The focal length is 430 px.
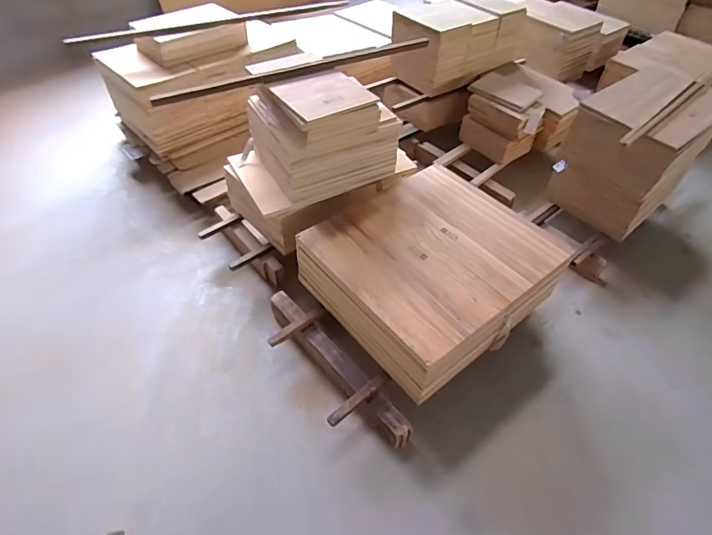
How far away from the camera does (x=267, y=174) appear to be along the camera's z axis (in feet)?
5.583

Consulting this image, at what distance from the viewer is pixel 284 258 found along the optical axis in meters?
1.741

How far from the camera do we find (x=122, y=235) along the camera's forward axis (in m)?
2.013

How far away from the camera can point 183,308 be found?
1.729 metres

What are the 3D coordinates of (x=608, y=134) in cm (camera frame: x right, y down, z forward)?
(91.6, -48.1, 157.5)

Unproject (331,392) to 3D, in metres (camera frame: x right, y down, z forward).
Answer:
(-0.084, 0.426, 1.482)

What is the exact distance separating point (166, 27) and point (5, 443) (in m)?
1.876

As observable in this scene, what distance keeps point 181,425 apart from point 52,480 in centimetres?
36.3

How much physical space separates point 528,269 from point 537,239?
127 millimetres

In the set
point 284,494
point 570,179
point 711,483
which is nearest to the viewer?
point 284,494

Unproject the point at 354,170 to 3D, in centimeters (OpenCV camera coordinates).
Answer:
(-0.6, -36.0, 160.6)

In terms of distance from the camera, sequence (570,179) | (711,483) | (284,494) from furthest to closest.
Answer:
(570,179) > (711,483) > (284,494)

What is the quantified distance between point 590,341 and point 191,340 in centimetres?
157.3

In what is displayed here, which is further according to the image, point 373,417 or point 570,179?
point 570,179

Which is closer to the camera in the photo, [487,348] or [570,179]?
[487,348]

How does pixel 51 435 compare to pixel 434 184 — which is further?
pixel 434 184

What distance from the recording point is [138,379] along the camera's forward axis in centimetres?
151.5

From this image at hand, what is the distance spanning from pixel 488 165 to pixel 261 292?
1.310 meters

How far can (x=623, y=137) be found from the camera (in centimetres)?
152.6

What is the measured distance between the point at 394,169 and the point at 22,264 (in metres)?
1.687

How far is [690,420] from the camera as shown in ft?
5.170

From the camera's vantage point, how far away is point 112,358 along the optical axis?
1.567 meters

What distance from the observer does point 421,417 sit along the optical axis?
4.649 ft
